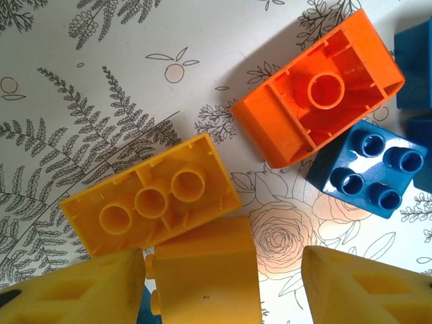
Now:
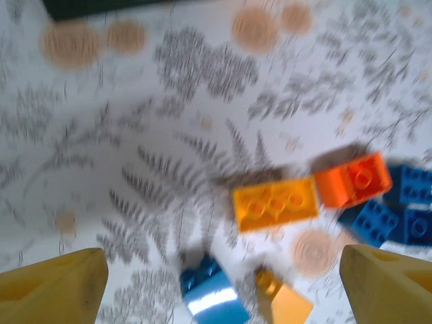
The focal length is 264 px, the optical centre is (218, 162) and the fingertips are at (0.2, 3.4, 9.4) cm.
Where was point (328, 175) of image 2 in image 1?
[247, 108]
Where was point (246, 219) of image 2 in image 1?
[105, 236]
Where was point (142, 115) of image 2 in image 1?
out of view
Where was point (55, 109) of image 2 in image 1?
out of view
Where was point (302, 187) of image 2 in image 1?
[191, 154]
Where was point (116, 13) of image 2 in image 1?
out of view
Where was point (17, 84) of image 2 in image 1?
out of view
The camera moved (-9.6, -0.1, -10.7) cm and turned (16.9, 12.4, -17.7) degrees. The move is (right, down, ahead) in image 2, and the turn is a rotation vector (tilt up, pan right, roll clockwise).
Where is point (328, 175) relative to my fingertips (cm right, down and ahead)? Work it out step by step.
Match in image 1: (247, 108)
Lens distortion: small
Corrected for the turn = (247, 108) rotated by (-16.9, -12.4, 17.7) degrees = (193, 188)
Parallax in x = 193 - 328 = -135 px
Pixels from centre = 193 - 218 = -25 px
Depth = (focal length * move right - pixels from centre * move ahead) / parallax = (264 * (-9.6) - (-25) * (-10.7)) / (-135) = (-2534.4 - 267.5) / (-135) = -2801.9 / (-135) = 20.8 cm
Right of the camera = (x - centre x) * depth / focal length = (328 - 218) * 20.8 / 264 = 8.7 cm
Down from the camera = (y - centre y) * depth / focal length = (175 - 162) * 20.8 / 264 = 1.0 cm
Offset = (right, down, depth) - fingertips = (8.7, 1.0, 20.8) - (0.2, 3.4, 9.4) = (8.5, -2.4, 11.4) cm
Between the fingers? no
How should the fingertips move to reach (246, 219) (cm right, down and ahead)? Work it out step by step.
Match in image 1: (105, 236)
Lens distortion: small
Corrected for the turn = (105, 236) rotated by (-16.9, -12.4, 17.7) degrees = (-29, 286)
Parallax in x = -29 - 246 = -275 px
Pixels from centre = -29 - 218 = -247 px
Depth = (focal length * move right - pixels from centre * move ahead) / parallax = (264 * (-9.6) - (-247) * (-10.7)) / (-275) = (-2534.4 - 2642.9) / (-275) = -5177.3 / (-275) = 18.8 cm
Right of the camera = (x - centre x) * depth / focal length = (246 - 218) * 18.8 / 264 = 2.0 cm
Down from the camera = (y - centre y) * depth / focal length = (219 - 162) * 18.8 / 264 = 4.1 cm
Offset = (right, down, depth) - fingertips = (2.0, 4.1, 18.8) - (0.2, 3.4, 9.4) = (1.8, 0.7, 9.4) cm
Between the fingers? no
